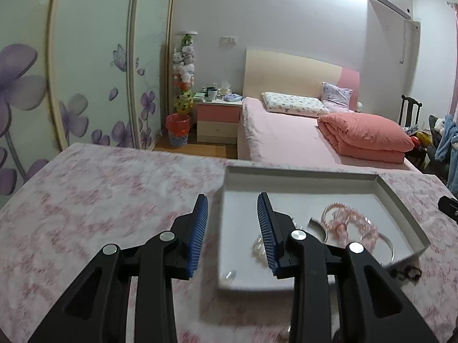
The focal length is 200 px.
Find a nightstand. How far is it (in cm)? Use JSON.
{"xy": [218, 118], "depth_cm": 194.3}
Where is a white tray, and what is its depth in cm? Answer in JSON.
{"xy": [297, 193], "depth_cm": 31.4}
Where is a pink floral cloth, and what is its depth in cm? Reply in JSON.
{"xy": [95, 196], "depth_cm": 25.4}
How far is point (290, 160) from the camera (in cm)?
104.4
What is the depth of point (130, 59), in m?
1.172
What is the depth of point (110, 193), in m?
0.268
